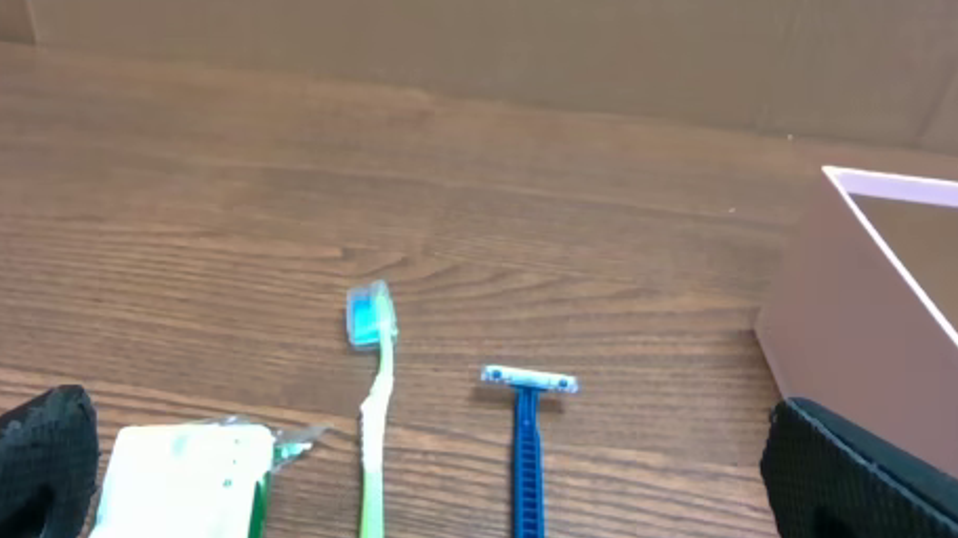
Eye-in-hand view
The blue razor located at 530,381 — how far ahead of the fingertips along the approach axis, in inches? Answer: ~6.6in
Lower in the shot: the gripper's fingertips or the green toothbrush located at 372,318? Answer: the gripper's fingertips
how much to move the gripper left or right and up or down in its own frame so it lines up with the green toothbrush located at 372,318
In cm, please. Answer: left: 3.2cm, down: 14.0cm
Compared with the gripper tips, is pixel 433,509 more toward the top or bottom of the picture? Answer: bottom
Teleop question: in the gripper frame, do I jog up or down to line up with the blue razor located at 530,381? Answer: down
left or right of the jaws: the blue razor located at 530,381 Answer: right
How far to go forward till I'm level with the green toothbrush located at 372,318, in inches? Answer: ~8.1in
